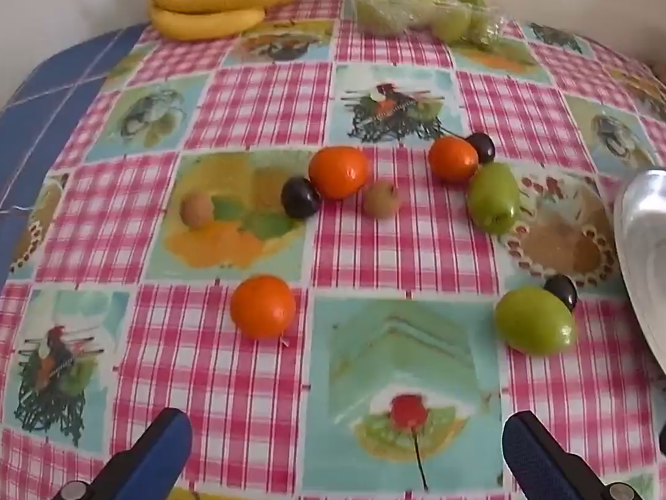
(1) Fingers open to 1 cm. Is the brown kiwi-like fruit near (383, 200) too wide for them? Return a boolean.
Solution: true
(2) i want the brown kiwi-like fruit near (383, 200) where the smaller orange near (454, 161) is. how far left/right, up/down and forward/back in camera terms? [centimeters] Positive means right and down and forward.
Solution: [5.0, -3.1, 0.5]
